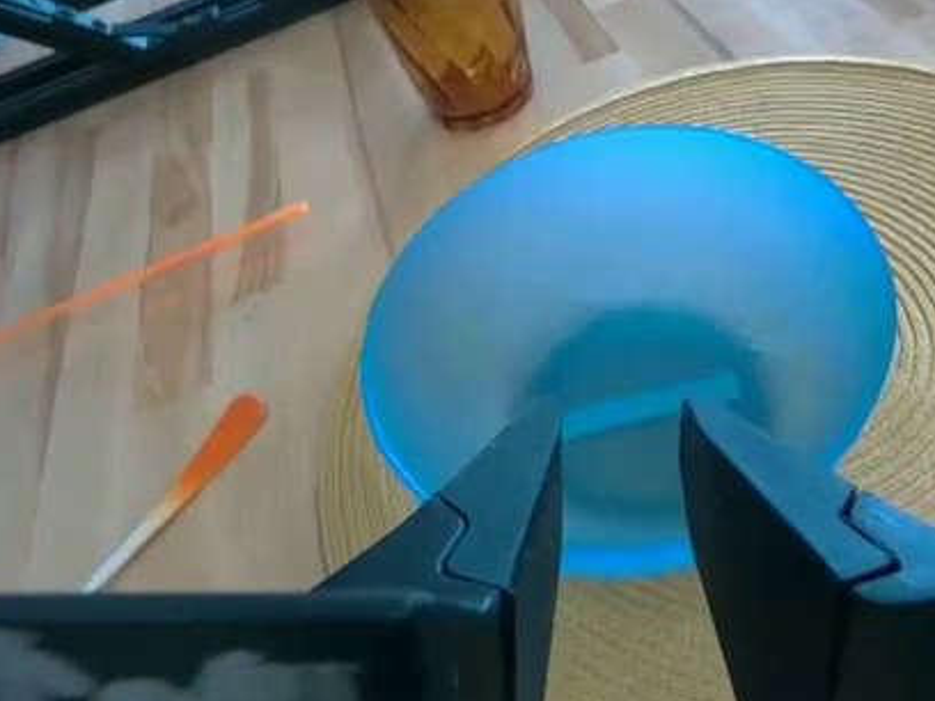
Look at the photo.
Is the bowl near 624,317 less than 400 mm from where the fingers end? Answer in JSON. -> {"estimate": true}
